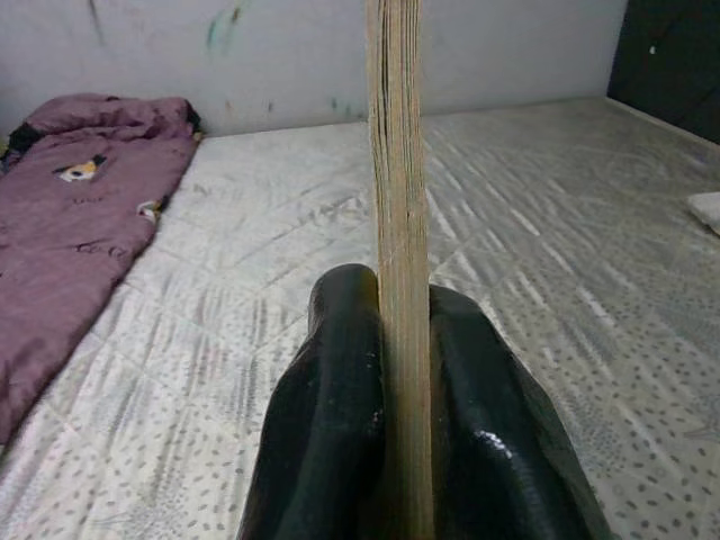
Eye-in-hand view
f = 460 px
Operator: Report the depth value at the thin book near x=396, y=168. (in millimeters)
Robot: 76
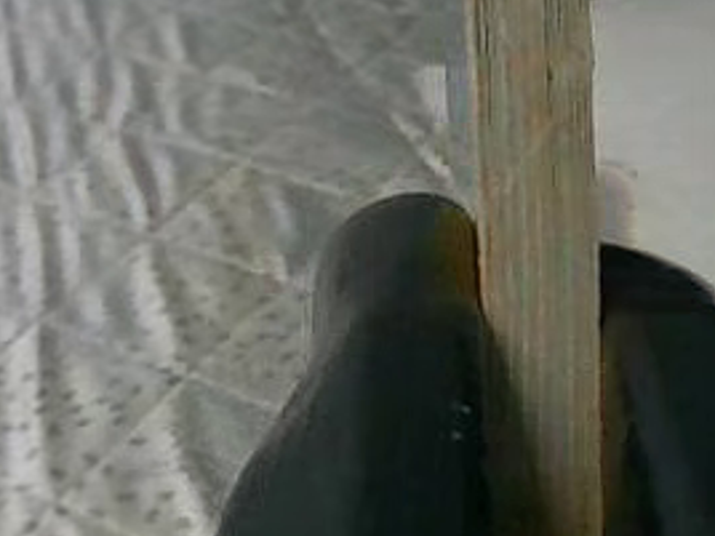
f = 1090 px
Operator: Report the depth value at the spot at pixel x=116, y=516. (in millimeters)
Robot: 522
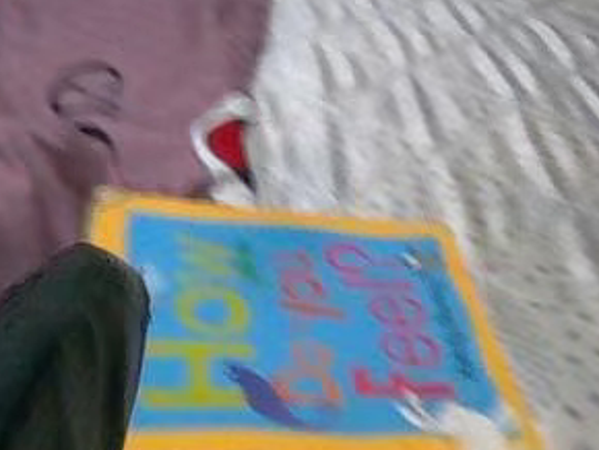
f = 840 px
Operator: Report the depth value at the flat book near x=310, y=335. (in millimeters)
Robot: 380
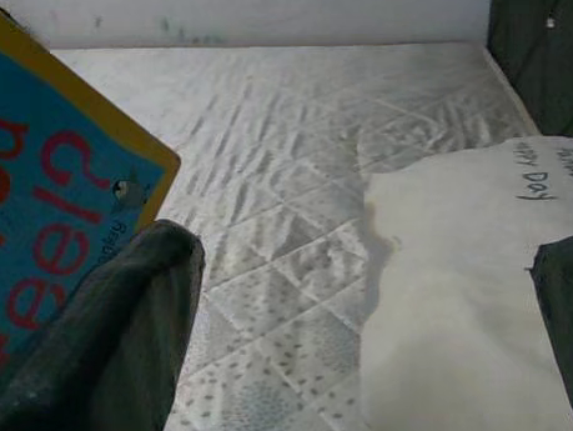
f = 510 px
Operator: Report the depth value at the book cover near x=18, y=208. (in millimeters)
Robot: 222
